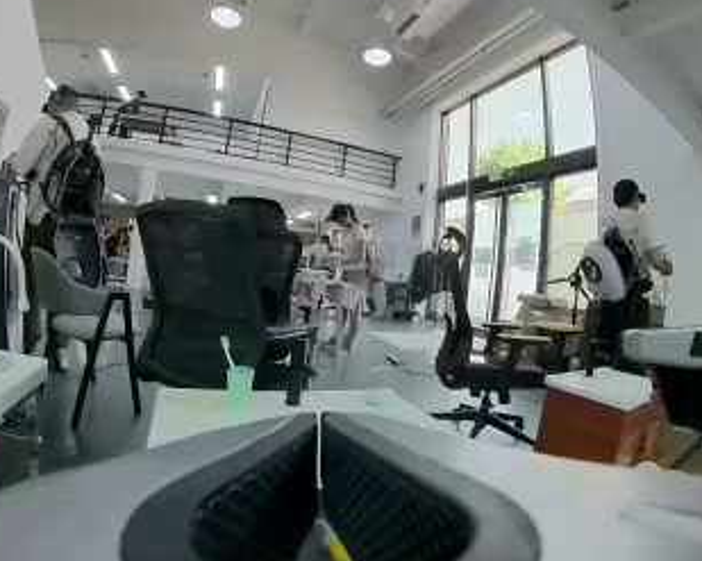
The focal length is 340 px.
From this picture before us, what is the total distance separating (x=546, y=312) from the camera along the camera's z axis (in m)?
4.012

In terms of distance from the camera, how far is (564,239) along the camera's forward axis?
431.8 cm

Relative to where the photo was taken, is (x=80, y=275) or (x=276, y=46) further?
(x=276, y=46)

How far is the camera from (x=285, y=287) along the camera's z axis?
1621 mm

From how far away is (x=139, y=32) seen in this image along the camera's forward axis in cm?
498.8

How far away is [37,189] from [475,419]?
2.694m

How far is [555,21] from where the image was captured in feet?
4.948

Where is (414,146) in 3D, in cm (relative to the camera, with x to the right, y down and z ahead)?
(141.1, -289.4, 705.1)

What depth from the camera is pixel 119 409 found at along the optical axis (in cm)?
149.7

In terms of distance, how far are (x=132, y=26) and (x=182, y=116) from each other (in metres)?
2.166

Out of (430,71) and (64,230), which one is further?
(430,71)

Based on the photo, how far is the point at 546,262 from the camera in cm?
458.1

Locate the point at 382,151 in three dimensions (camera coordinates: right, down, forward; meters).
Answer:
(0.735, -2.879, 7.286)

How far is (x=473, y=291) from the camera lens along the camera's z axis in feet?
19.500

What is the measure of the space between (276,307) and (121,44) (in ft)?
23.062

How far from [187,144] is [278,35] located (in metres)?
3.036

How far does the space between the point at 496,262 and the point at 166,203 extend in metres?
5.511

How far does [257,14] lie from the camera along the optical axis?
5749mm

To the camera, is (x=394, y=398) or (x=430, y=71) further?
(x=430, y=71)

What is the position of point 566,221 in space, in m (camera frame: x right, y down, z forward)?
(2.996, -0.768, 4.317)

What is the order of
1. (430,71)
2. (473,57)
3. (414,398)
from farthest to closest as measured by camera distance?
(430,71) > (473,57) > (414,398)

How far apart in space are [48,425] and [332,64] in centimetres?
774.7

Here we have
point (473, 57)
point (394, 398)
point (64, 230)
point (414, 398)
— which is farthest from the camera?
point (473, 57)
